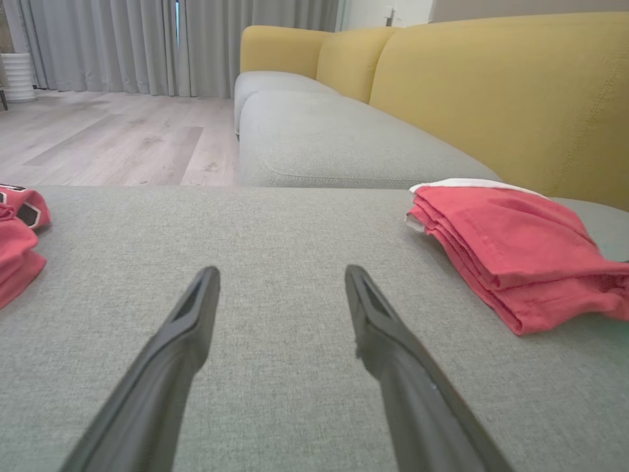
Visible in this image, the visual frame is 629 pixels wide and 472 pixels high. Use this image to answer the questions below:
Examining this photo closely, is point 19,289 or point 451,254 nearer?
point 19,289

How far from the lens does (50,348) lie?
0.536ft

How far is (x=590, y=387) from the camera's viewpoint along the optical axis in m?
0.20

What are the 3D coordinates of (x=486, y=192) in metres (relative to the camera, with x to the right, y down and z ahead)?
(0.148, -0.037, 0.293)

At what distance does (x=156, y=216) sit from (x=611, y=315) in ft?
1.24

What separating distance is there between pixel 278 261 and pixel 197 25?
3.71 metres

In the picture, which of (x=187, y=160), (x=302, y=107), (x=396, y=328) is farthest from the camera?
(x=187, y=160)

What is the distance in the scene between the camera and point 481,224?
261mm

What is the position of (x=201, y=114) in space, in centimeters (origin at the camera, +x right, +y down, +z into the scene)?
(-94.0, -101.4, 261.5)

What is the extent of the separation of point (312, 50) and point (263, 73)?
0.50 metres

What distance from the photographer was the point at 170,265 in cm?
24.0

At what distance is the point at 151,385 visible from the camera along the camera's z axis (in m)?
0.06

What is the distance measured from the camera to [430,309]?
0.24 metres

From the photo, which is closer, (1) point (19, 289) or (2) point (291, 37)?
(1) point (19, 289)

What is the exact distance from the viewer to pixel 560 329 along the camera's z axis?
241mm

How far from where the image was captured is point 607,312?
224 mm

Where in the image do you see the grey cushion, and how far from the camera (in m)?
(267, 223), 0.319 m

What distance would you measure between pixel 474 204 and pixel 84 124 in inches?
99.20

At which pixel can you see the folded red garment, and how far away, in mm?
[523,248], 246 mm
